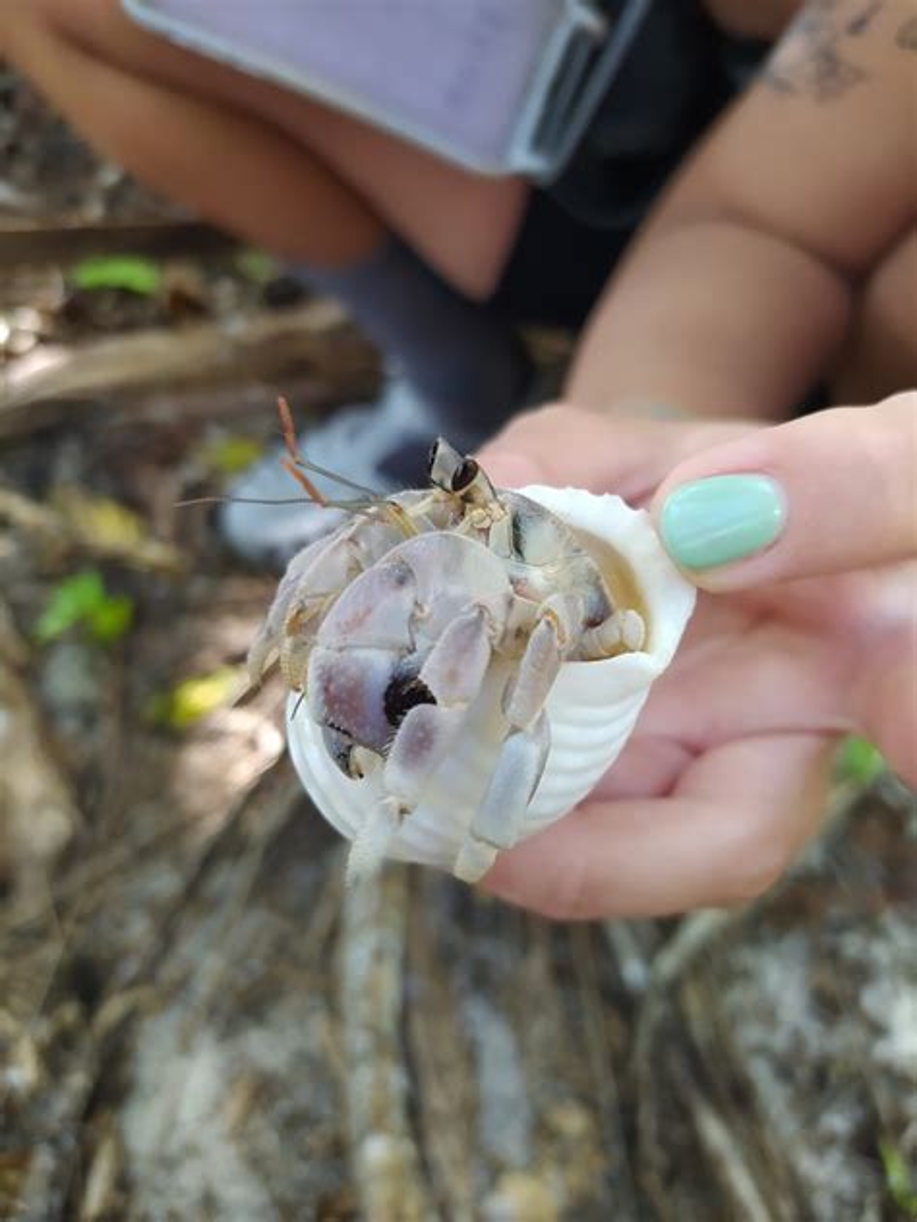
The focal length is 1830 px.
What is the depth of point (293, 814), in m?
0.681
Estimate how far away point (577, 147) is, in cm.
68.7
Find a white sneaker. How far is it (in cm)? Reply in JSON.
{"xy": [339, 451], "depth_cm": 85.6}
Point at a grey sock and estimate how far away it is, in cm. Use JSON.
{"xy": [434, 339], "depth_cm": 82.7}
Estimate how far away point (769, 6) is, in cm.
66.5
